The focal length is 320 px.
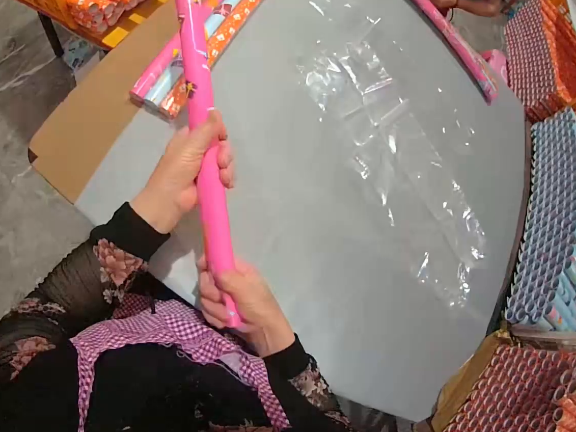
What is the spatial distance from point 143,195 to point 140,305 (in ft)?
0.75

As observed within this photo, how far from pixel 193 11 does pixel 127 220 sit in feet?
0.88

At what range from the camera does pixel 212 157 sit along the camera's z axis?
333 mm

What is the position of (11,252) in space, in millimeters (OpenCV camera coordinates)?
(-867, 152, 716)

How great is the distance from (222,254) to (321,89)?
363 millimetres

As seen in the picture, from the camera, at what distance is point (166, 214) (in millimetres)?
332

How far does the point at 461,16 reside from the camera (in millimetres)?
1672

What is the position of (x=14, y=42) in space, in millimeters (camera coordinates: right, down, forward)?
(-1074, -695, 756)

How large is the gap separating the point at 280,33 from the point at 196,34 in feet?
1.00

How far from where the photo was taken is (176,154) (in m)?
0.32

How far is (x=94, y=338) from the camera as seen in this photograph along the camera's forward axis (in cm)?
23.3

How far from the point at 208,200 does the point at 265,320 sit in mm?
163

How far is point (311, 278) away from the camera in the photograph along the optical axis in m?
0.50

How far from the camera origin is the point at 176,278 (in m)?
0.45

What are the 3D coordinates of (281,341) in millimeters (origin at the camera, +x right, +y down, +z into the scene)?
(-3, 165, 394)

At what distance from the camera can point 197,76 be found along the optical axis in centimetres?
32.0

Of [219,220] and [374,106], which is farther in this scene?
[374,106]

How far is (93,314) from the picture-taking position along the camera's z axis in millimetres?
302

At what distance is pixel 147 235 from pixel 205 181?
9.5 centimetres
